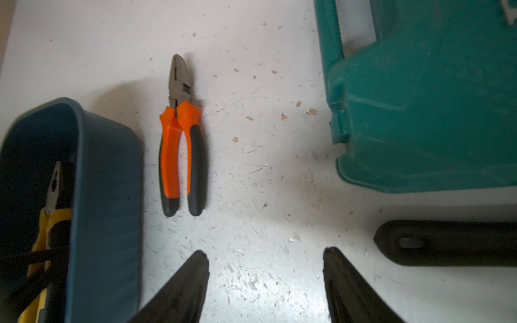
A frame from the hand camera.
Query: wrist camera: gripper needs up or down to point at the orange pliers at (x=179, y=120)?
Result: Up
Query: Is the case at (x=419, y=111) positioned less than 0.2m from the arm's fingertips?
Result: Yes
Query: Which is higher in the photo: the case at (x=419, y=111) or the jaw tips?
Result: The case at (x=419, y=111)
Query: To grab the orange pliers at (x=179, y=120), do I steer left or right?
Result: Left
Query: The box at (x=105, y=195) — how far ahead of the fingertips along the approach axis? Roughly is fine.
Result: 0.08m
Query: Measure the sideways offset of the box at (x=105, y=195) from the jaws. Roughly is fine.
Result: 0.16m left
